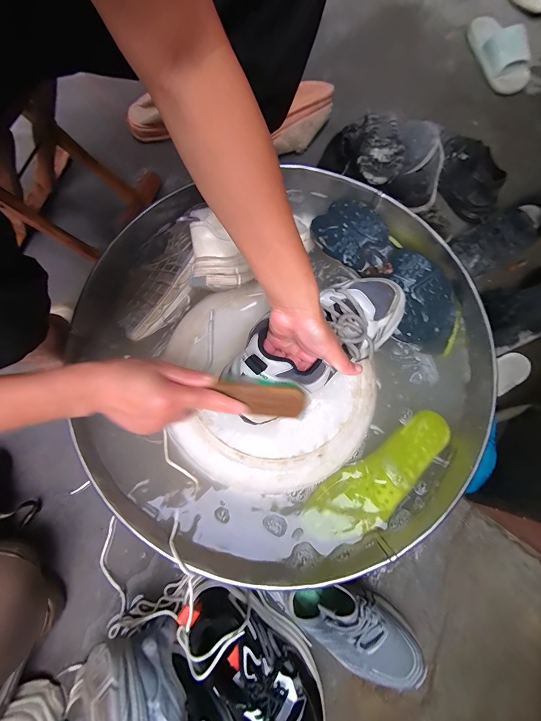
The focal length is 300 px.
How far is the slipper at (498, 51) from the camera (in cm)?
76.4
